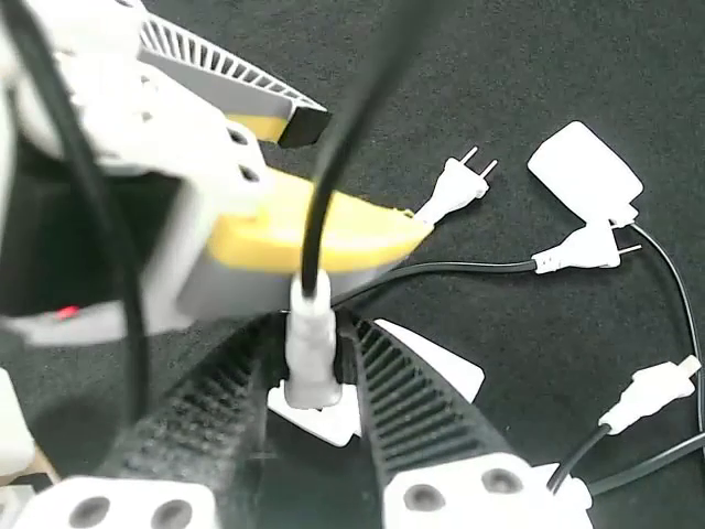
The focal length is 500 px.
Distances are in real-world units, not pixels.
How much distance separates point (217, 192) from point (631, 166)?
0.254 metres

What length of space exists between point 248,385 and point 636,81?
299 mm

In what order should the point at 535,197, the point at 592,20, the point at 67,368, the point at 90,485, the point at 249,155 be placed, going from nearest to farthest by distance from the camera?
the point at 90,485
the point at 249,155
the point at 67,368
the point at 535,197
the point at 592,20

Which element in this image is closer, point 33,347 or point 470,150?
point 33,347

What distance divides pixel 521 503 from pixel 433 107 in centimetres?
24.2

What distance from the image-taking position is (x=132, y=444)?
8.4cm

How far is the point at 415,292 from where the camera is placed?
0.778 ft

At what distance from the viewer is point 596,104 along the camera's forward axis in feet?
0.934

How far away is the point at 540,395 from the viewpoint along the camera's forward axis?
219 millimetres

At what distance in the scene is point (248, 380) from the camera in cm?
10.1

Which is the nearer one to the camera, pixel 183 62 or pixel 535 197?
pixel 183 62

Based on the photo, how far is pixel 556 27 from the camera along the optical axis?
309 millimetres

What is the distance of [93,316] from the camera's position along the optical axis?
0.097 meters

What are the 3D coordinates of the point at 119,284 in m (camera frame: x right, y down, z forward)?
(-0.042, 0.005, 0.094)

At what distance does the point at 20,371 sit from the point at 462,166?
0.228 meters

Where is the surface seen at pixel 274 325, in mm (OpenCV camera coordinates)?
(-17, 16, 120)

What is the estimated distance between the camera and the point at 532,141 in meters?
0.273

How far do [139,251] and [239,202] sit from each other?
21mm

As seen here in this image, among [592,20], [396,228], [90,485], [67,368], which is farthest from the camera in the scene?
[592,20]

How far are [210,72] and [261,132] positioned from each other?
25 millimetres

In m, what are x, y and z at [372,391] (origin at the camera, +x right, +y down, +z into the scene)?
(0.005, 0.026, 0.097)

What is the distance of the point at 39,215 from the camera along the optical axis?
8.1 centimetres

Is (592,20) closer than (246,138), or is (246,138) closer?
(246,138)
